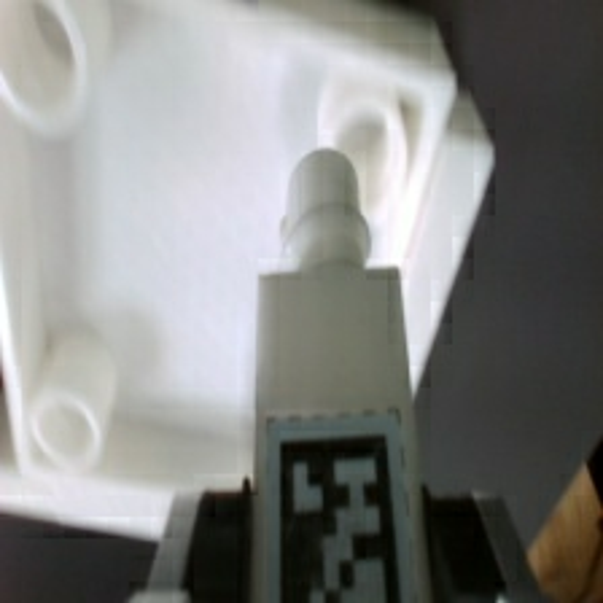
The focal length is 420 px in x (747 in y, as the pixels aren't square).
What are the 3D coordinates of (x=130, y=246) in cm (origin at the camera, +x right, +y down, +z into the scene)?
(-8.4, -1.4, 20.4)

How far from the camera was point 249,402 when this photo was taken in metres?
0.24

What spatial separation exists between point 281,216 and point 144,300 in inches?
2.95

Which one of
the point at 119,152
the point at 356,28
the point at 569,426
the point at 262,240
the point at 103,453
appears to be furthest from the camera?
the point at 569,426

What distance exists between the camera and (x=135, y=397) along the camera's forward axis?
0.784 feet

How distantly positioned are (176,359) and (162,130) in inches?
3.02

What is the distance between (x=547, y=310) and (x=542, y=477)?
0.287 feet

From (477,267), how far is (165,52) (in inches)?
6.24

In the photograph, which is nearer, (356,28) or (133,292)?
(356,28)

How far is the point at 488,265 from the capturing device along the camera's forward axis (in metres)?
0.22

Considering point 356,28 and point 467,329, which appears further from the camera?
point 467,329

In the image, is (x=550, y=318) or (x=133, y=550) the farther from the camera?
(x=133, y=550)

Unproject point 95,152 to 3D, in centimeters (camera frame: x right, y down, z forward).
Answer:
(-9.1, -3.5, 18.5)

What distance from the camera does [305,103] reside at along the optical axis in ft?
0.59

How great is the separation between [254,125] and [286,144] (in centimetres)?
1.5

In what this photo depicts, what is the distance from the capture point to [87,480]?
0.728 ft

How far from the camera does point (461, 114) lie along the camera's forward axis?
17.3 cm

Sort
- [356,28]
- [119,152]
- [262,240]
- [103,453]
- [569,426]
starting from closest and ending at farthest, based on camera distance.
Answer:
[356,28] < [119,152] < [262,240] < [103,453] < [569,426]

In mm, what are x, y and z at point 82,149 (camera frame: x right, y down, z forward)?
(-96, -36, 184)

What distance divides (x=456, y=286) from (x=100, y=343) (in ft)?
0.61

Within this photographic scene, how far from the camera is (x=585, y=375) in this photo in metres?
0.25

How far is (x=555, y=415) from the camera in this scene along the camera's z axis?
262 millimetres

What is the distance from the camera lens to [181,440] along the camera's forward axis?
24.5cm
